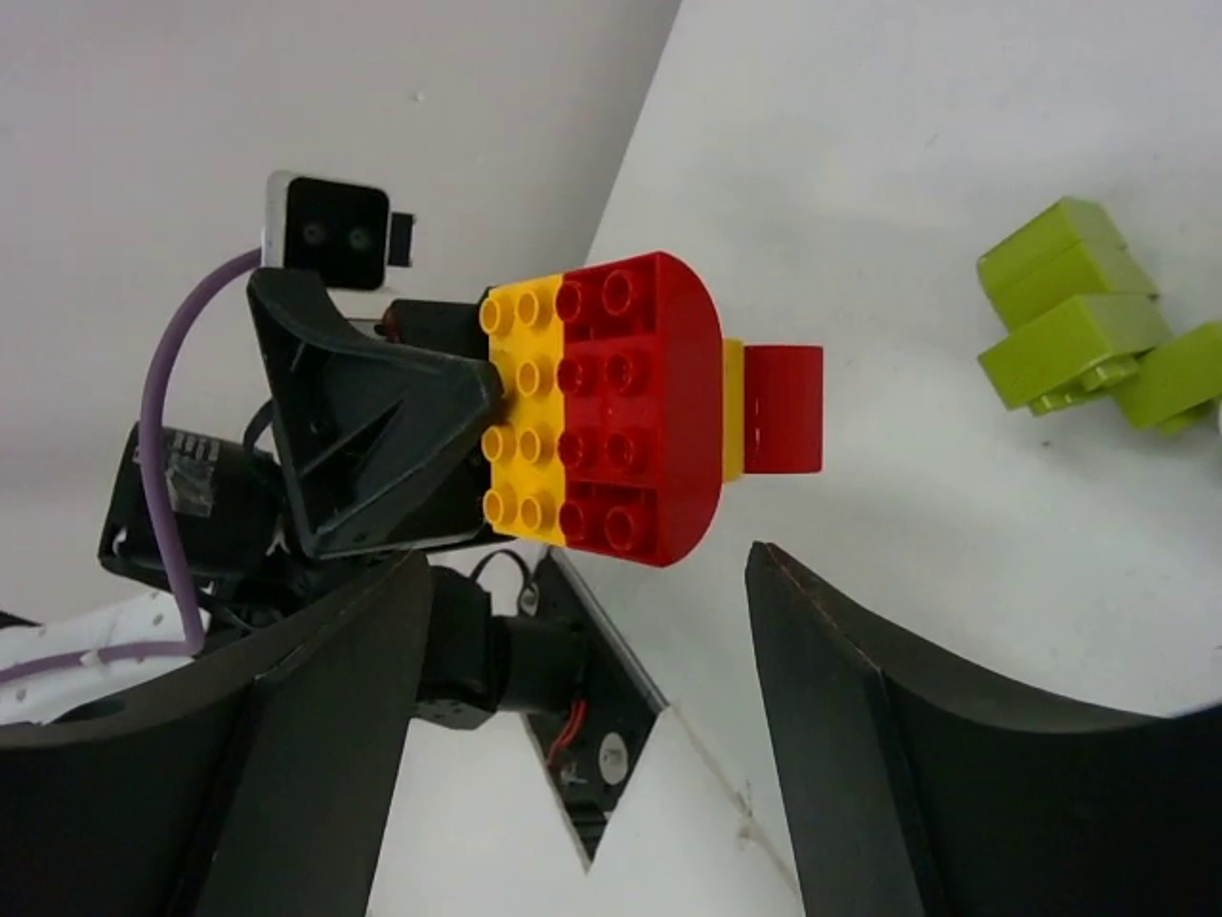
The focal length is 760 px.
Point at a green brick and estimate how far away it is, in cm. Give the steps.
Pixel: (1079, 348)
Edges: (1053, 309), (1101, 390)
Apparent span = √((1101 - 1053)² + (390 - 309)²) = 94 px
Physical span ≈ 2.6 cm
Depth = focal length × physical span / apparent span = 760 × 2.6 / 94 = 21.0 cm
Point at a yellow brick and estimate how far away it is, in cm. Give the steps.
Pixel: (520, 323)
Edges: (521, 284), (523, 538)
Apparent span = √((523 - 521)² + (538 - 284)²) = 254 px
Physical span ≈ 6.2 cm
Depth = focal length × physical span / apparent span = 760 × 6.2 / 254 = 18.6 cm
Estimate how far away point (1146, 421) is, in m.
0.219
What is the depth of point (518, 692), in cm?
47.3
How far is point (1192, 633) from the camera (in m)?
0.223
